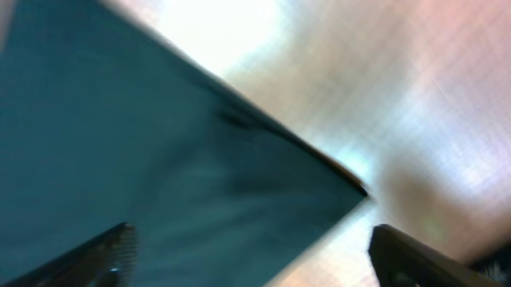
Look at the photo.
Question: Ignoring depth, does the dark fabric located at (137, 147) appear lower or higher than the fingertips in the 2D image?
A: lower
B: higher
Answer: B

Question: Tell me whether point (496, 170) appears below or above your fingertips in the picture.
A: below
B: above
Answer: B

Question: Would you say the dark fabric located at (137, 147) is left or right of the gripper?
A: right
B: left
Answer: B

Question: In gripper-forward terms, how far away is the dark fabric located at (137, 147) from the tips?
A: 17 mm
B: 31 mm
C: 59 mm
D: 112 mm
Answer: D

